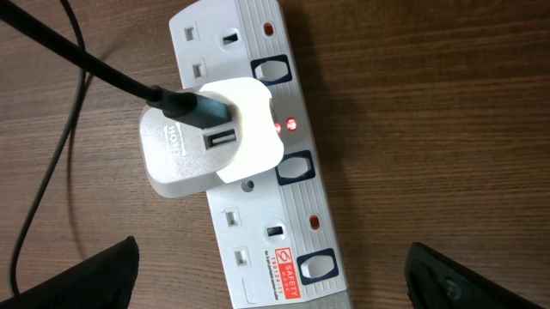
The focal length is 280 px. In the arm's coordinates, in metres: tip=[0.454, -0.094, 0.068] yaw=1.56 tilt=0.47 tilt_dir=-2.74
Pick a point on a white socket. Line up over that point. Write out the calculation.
White socket: at (261, 249)
Spot straight below the gripper: (293, 219)
Gap right in the picture ≈ -0.017 m
Gap up in the picture ≈ -0.017 m
Picture right, in the arm's axes = (cos(yaw), sin(yaw)) = (cos(1.56), sin(1.56)) = (0.011, 1.000)
Picture up, in the arm's axes = (-sin(yaw), cos(yaw)) = (-1.000, 0.011)
Move = gap right * picture right + gap up * picture up = -0.017 * (0.011, 1.000) + (-0.017) * (-1.000, 0.011) = (0.017, -0.017) m
New position = tip + move = (0.454, -0.094) + (0.017, -0.017) = (0.471, -0.111) m
Length of the move = sqrt(0.017^2 + (-0.017)^2) = 0.024 m
Lined up before moving (within 0.02 m)? 0.024 >= 0.02, so no
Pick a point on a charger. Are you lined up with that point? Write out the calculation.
Charger: at (202, 141)
Spot straight below the gripper: (293, 219)
Gap right in the picture ≈ -0.034 m
Gap up in the picture ≈ 0.041 m
Picture right, in the arm's axes = (cos(yaw), sin(yaw)) = (cos(1.56), sin(1.56)) = (0.011, 1.000)
Picture up, in the arm's axes = (-sin(yaw), cos(yaw)) = (-1.000, 0.011)
Move = gap right * picture right + gap up * picture up = -0.034 * (0.011, 1.000) + 0.041 * (-1.000, 0.011) = (-0.041, -0.034) m
New position = tip + move = (0.454, -0.094) + (-0.041, -0.034) = (0.413, -0.128) m
Length of the move = sqrt((-0.041)^2 + (-0.034)^2) = 0.053 m
Lined up (within 0.02 m)? 0.053 >= 0.02, so no
